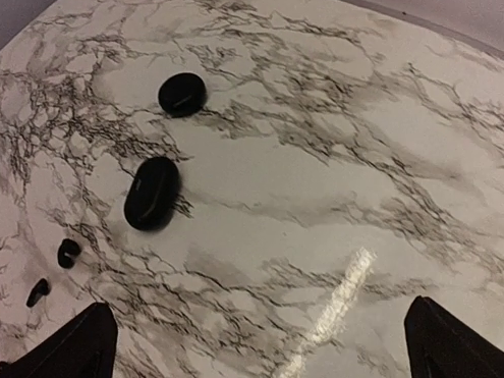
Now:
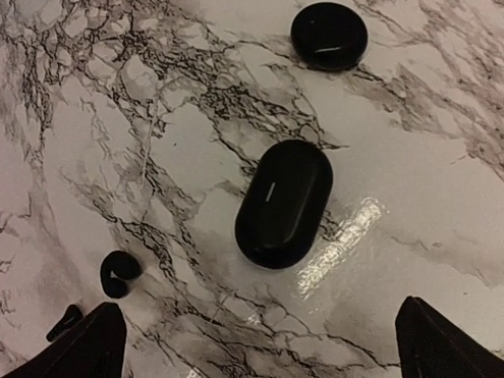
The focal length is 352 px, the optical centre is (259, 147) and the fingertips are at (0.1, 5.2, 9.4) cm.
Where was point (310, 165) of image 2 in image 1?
[160, 167]
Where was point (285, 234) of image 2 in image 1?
[148, 209]
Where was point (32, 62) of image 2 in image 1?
[15, 146]
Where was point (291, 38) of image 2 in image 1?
[159, 101]
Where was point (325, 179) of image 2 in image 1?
[172, 174]
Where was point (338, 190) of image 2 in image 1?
[188, 182]
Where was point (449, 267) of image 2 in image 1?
[268, 218]
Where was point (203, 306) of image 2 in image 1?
[114, 264]
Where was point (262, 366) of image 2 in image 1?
[148, 296]
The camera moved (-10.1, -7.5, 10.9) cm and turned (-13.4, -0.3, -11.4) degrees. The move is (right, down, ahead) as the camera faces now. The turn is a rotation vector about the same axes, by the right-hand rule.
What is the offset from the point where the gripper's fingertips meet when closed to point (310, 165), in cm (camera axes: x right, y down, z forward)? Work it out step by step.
In image 1: (160, 167)
Lens distortion: small
Without the rotation = (160, 167) rotated by (13.4, 0.3, 11.4) degrees = (166, 64)
Shift in x = 166 - 310 = -144 px
Pixels from centre = 166 - 259 = -93 px
Depth = (focal length · move right - pixels from centre · move ahead) / shift = (352 · (-10.1) - (-93) · 10.9) / (-144) = (-3555.2 - (-1013.7)) / (-144) = -2541.5 / (-144) = 17.6 cm
Right of the camera = (x - centre x) · depth / focal length = (310 - 259) · 17.6 / 352 = 2.6 cm
Down from the camera = (y - centre y) · depth / focal length = (165 - 147) · 17.6 / 352 = 0.9 cm
From the fingertips = (right, down, depth) - fingertips = (2.6, 0.9, 17.6) - (0.1, 5.2, 9.4) = (2.5, -4.3, 8.2) cm
Between the fingers? no
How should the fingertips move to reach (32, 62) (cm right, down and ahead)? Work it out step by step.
In image 1: (15, 146)
Lens distortion: large, but it has little effect on this depth
Without the rotation = (15, 146) rotated by (13.4, 0.3, 11.4) degrees = (20, 12)
Shift in y = 12 - 62 = -50 px
Pixels from centre = 12 - 147 = -135 px
Depth = (focal length · move down - pixels from centre · move ahead) / shift = (352 · (-7.5) - (-135) · 10.9) / (-50) = (-2640 - (-1471.5)) / (-50) = -1168.5 / (-50) = 23.4 cm
Right of the camera ≈ -18.1 cm
Down from the camera ≈ -6.7 cm
From the fingertips = (right, down, depth) - fingertips = (-18.1, -6.7, 23.4) - (0.1, 5.2, 9.4) = (-18.2, -11.9, 14.0) cm
Between the fingers? no
